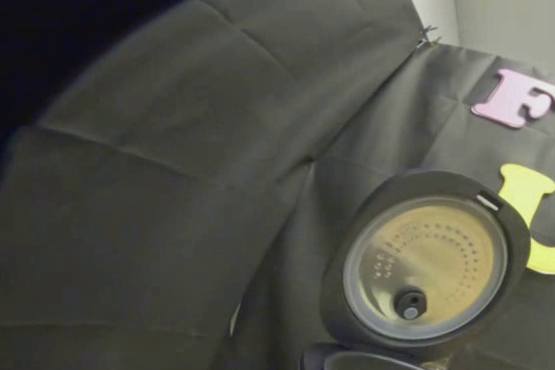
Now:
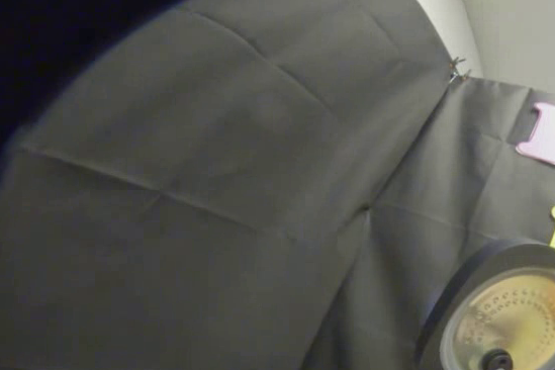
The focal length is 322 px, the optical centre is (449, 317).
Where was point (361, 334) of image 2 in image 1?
[295, 286]
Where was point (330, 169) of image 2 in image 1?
[277, 121]
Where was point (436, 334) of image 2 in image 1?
[337, 263]
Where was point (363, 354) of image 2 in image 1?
[297, 307]
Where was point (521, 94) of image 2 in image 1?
[486, 61]
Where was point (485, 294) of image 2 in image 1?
[394, 223]
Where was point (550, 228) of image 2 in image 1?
[497, 187]
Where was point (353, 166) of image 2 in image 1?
[301, 119]
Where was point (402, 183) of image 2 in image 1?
[351, 137]
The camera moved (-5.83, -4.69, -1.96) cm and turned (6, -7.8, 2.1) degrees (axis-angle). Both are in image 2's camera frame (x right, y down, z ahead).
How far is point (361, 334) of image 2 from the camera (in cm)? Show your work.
Match in image 1: (295, 286)
Lens distortion: too large to triangulate
Depth ~ 86.7 cm
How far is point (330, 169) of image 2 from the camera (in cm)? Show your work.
Match in image 1: (277, 121)
Lens distortion: too large to triangulate
Depth ~ 70.5 cm
